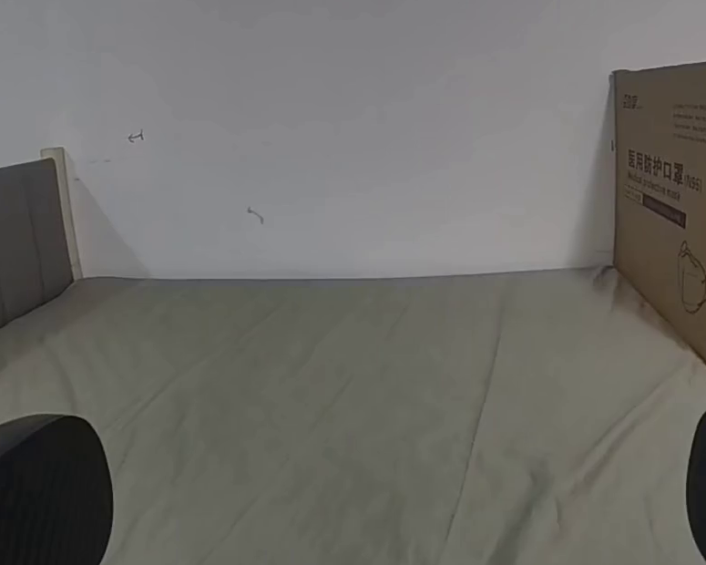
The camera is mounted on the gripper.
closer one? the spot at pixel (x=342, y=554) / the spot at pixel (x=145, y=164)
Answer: the spot at pixel (x=342, y=554)
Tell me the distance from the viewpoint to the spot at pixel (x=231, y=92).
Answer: ~1.23 m
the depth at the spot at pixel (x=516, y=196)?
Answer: ~1.23 m
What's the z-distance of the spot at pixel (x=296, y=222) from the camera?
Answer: ~1.32 m
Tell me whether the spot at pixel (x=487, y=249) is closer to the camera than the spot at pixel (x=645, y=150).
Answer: nope
